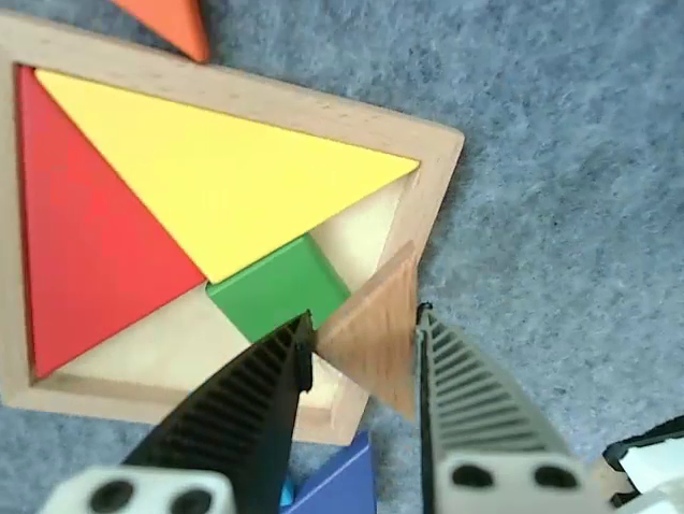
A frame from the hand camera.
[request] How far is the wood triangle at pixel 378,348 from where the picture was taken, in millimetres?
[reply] Looks like 121 millimetres.
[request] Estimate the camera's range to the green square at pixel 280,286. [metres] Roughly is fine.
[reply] That's 0.15 metres.
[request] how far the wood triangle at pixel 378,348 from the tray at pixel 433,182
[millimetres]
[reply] About 48 millimetres apart.
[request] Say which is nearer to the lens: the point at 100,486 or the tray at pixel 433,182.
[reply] Going with the point at 100,486.
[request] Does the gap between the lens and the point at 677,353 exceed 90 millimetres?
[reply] Yes.
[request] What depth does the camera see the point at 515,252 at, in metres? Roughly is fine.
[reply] Estimated at 0.16 metres.
